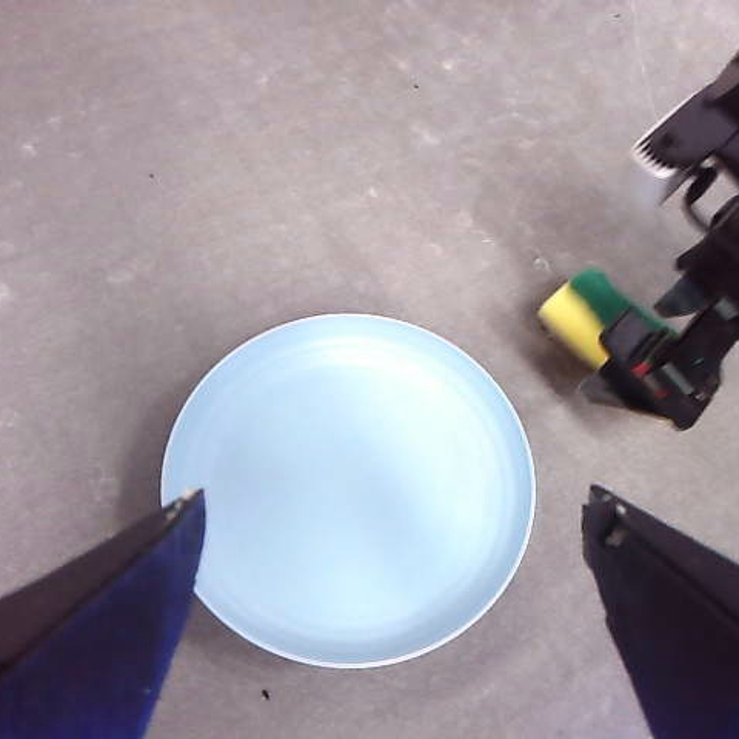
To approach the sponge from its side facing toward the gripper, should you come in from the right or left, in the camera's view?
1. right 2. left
2

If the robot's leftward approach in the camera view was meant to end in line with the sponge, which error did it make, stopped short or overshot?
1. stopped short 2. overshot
2

